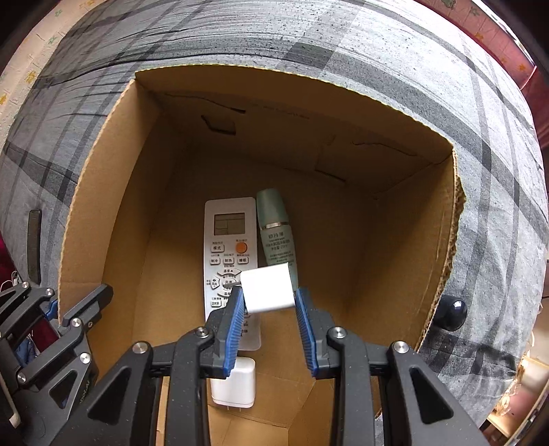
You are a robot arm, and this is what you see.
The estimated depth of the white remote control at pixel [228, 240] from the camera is 17.9cm.
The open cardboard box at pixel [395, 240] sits 14.0cm from the camera.
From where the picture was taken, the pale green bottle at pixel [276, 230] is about 17.0cm away.
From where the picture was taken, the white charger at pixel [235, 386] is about 16.1cm away.
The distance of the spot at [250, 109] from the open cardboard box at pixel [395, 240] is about 14.0cm.
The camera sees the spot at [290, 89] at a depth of 9.5cm.
